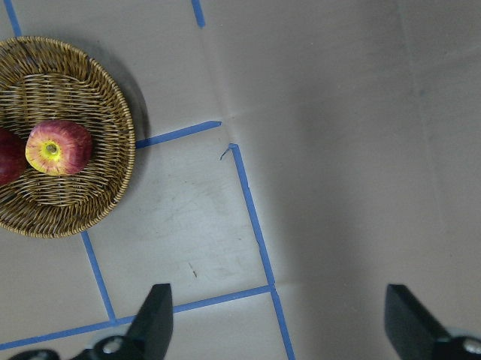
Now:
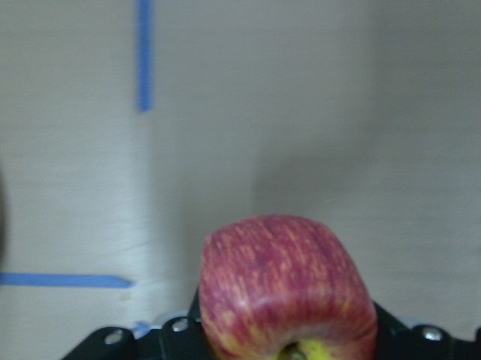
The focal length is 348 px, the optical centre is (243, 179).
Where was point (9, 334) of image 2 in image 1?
[163, 172]
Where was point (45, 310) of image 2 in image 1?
[179, 151]
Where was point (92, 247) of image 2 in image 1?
[196, 108]
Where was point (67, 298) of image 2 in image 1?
[189, 141]
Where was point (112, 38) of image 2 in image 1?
out of view
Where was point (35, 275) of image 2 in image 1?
[170, 133]
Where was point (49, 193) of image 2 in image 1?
[168, 85]
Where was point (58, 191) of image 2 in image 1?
[172, 83]
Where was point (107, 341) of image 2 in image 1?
on the gripper
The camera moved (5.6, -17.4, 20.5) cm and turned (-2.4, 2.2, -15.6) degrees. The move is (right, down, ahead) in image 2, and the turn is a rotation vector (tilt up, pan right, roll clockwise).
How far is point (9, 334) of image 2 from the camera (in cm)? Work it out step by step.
In image 1: (163, 172)
Lens distortion: small
Corrected for the turn = (163, 172) rotated by (2.4, -2.2, 15.6) degrees = (156, 134)
Shift in y = 134 - 334 = -200 px
Pixels from centre = 134 - 179 = -45 px
Depth = (focal length * move down - pixels from centre * move ahead) / shift = (348 * (-17.4) - (-45) * 20.5) / (-200) = (-6055.2 - (-922.5)) / (-200) = -5132.7 / (-200) = 25.7 cm
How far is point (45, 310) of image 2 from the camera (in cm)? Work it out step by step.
In image 1: (179, 151)
Lens distortion: small
Corrected for the turn = (179, 151) rotated by (2.4, -2.2, 15.6) degrees = (177, 118)
Shift in y = 118 - 310 = -192 px
Pixels from centre = 118 - 179 = -61 px
Depth = (focal length * move down - pixels from centre * move ahead) / shift = (348 * (-17.4) - (-61) * 20.5) / (-192) = (-6055.2 - (-1250.5)) / (-192) = -4804.7 / (-192) = 25.0 cm
